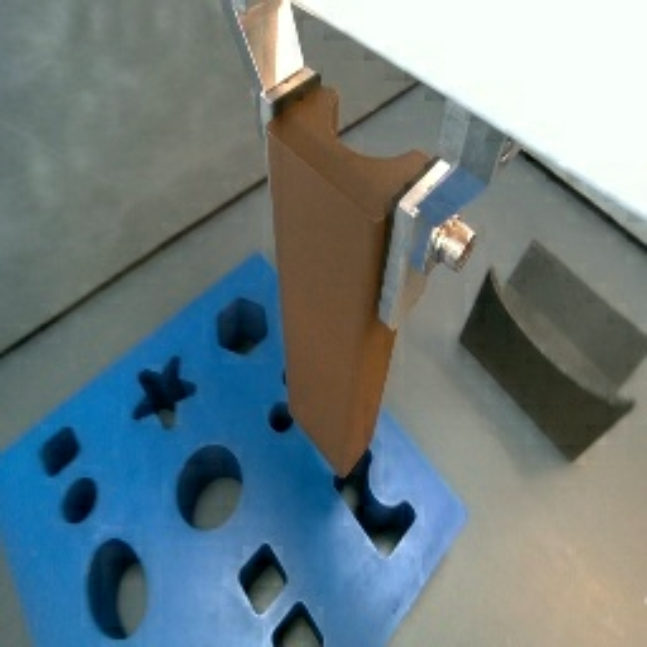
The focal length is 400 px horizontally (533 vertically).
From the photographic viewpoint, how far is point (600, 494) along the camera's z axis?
31.0cm

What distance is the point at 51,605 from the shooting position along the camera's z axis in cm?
22.4

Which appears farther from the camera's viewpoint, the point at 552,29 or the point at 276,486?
the point at 276,486

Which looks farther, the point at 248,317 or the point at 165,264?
the point at 165,264

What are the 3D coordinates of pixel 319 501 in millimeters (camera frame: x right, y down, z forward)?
(2, 85, 254)

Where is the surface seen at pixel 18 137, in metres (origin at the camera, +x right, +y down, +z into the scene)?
(-0.258, -0.123, 0.340)

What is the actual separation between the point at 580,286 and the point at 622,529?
156 mm

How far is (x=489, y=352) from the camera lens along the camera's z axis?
346 mm

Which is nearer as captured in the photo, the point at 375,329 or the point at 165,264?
the point at 375,329

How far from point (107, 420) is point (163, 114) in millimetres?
242

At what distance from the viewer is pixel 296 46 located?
13.6 centimetres

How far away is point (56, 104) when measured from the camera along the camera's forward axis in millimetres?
352

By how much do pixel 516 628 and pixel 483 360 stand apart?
0.521ft

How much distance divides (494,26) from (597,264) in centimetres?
44.2

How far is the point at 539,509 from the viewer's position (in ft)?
0.997

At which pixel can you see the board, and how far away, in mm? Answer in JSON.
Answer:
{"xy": [77, 519], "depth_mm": 263}

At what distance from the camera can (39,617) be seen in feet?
0.727

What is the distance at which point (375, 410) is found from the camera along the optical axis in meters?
0.208
